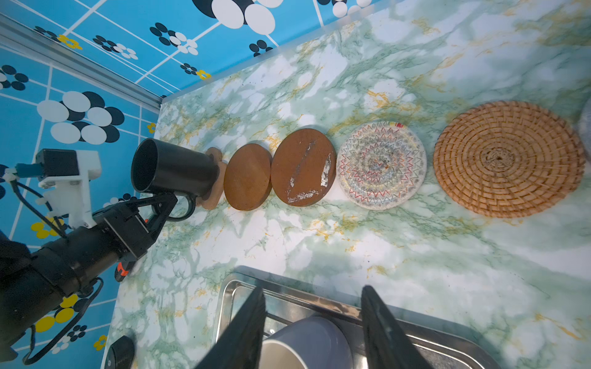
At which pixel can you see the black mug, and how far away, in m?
[174, 169], 0.332 m

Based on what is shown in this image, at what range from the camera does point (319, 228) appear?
277 millimetres

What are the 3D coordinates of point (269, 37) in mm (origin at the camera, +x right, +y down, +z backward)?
(-87, -268, -414)

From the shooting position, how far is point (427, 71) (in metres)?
0.250

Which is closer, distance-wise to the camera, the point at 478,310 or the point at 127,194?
the point at 478,310

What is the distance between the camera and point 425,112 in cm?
24.2

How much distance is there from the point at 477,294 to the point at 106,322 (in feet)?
2.692

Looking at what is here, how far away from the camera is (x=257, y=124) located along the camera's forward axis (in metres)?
0.381

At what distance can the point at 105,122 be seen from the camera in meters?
0.561

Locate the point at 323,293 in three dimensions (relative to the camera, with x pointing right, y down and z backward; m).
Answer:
(0.015, 0.134, -0.257)

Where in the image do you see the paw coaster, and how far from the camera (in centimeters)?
(216, 156), 40.9 centimeters

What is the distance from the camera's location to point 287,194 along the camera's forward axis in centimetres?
29.9

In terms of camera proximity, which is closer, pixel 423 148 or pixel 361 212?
pixel 423 148

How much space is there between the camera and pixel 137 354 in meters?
0.414

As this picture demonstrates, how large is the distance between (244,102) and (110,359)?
1.771 feet

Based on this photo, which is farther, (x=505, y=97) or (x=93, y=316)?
(x=93, y=316)

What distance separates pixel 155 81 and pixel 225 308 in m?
0.599

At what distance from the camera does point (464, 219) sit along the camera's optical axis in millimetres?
203

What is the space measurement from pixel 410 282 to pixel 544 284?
0.102 meters
